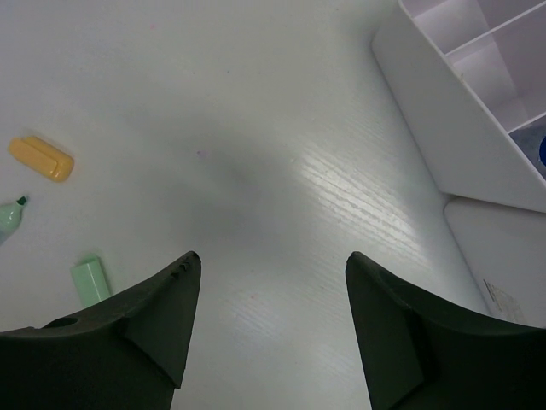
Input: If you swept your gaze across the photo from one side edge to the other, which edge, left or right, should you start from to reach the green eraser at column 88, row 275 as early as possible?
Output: left
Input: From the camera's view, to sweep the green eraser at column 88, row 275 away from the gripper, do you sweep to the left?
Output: yes
